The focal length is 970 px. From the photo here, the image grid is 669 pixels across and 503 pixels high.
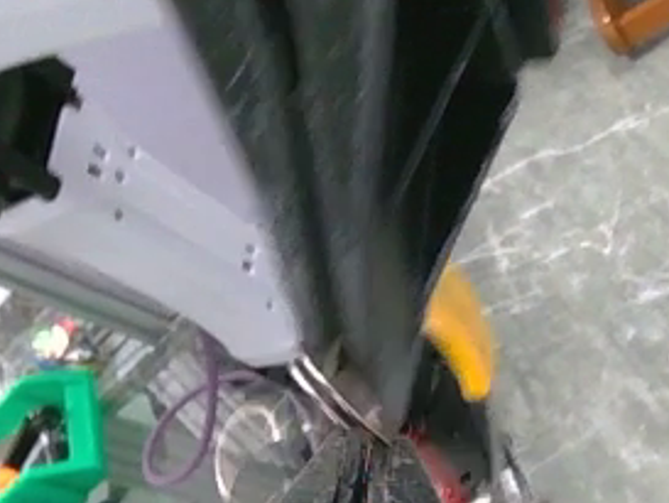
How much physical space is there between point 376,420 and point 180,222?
0.35 m

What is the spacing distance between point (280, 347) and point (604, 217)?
0.766 feet

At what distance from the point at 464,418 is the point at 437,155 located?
47.4 centimetres

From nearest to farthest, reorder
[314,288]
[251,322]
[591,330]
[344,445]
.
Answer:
[344,445], [314,288], [251,322], [591,330]

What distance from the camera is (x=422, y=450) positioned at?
64.4 cm

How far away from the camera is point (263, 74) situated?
0.506ft

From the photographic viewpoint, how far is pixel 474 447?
61.6 centimetres

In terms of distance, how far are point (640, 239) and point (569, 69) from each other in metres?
0.17

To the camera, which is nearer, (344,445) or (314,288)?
(344,445)

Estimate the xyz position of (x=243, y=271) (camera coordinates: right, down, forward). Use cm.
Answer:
(-4.8, 1.1, 52.8)

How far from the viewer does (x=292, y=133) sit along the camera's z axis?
157 millimetres

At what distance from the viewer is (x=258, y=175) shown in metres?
0.16

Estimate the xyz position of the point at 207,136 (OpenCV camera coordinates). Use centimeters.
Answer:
(-10.9, -9.8, 86.0)

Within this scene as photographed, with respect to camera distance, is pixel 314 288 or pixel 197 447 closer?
pixel 314 288

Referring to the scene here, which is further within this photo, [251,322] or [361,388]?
[251,322]

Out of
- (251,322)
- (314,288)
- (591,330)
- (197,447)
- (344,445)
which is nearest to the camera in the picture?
(344,445)

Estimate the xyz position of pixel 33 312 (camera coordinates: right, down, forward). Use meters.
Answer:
(-0.343, 0.072, 1.128)

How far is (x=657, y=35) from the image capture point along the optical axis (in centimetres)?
65.8

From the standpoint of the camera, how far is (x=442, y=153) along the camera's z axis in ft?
0.60

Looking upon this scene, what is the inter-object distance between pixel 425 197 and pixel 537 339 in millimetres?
471

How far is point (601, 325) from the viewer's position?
59.6 cm

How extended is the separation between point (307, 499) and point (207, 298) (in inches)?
16.49

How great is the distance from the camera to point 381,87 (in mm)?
151
